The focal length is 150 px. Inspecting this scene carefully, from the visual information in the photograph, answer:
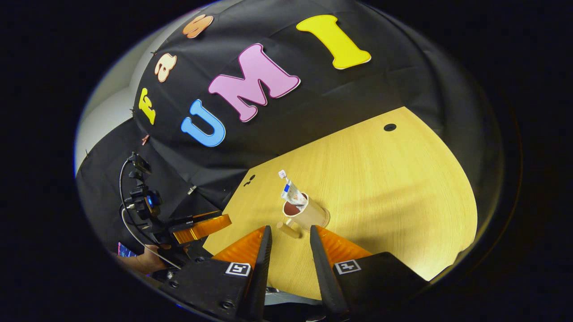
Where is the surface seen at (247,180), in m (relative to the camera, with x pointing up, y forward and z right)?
(-0.118, 1.007, -0.283)

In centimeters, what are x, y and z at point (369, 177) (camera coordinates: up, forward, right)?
(-3.7, 35.2, 22.8)

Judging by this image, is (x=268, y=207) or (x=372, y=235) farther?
(x=268, y=207)

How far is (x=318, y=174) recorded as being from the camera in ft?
1.715

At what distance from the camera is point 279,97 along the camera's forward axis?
1.829 feet

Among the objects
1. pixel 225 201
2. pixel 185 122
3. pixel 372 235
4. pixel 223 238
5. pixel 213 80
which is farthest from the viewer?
pixel 225 201

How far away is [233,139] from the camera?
79.1 centimetres

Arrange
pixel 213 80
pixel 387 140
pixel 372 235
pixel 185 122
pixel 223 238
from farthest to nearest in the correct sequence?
pixel 185 122 > pixel 223 238 > pixel 213 80 > pixel 387 140 > pixel 372 235

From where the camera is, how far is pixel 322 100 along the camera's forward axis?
1.764ft

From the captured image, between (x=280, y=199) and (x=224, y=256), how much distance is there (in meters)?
0.484

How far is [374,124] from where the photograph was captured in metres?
0.500

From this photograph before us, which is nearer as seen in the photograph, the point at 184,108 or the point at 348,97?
the point at 348,97

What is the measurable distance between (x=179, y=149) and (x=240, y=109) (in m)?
0.712

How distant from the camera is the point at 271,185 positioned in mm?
698

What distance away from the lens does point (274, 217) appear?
1.635 feet

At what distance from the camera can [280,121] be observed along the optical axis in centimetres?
65.9

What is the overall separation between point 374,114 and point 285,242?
672 millimetres

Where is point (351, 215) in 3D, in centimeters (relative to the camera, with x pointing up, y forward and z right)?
(-13.8, 30.6, 15.6)

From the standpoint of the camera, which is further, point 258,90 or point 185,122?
point 185,122

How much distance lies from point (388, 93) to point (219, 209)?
1.600m

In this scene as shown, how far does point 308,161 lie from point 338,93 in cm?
36.1

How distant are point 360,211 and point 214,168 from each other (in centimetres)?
105.8

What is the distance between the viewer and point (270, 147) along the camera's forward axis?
31.88 inches
